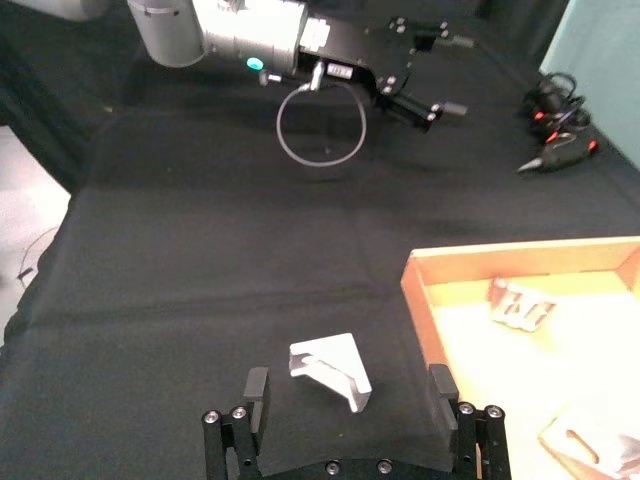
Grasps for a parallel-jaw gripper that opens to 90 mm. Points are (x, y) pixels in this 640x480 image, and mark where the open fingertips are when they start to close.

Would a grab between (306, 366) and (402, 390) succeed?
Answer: No

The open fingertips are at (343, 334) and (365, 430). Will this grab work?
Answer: Yes

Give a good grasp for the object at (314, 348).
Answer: [[272, 369], [382, 400]]

